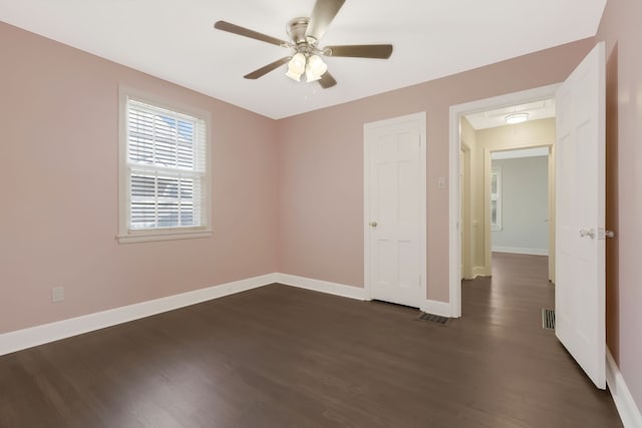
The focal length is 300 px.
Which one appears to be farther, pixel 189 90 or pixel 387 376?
pixel 189 90

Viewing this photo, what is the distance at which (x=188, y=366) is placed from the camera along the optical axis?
218 cm

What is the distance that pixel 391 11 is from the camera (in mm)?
2209

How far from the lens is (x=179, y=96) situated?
3.51 metres

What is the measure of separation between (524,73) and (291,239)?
3.50m

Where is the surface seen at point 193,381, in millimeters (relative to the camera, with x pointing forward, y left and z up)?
(1981, 859, -1125)

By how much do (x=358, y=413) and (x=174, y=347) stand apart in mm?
1670

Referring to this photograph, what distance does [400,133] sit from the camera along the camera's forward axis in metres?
3.58

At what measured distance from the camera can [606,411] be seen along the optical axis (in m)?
1.67

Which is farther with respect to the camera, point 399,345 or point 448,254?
point 448,254

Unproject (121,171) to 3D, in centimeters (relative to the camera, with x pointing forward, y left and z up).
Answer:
(301, 203, 43)

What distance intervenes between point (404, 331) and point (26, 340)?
3262 mm

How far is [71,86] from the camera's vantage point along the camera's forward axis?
270 centimetres

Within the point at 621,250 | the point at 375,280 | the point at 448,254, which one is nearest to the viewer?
the point at 621,250

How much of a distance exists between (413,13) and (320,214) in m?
2.69

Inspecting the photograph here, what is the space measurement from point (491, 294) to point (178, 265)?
4130 mm

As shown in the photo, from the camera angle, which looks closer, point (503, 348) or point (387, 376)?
point (387, 376)

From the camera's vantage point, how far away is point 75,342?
8.40ft

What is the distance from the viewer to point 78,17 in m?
2.30

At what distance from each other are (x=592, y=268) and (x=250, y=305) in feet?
10.6

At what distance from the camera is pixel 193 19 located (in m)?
2.31

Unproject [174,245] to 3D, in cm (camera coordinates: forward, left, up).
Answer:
(350, 174, -37)

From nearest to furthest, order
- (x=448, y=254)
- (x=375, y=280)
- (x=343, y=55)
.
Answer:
(x=343, y=55)
(x=448, y=254)
(x=375, y=280)
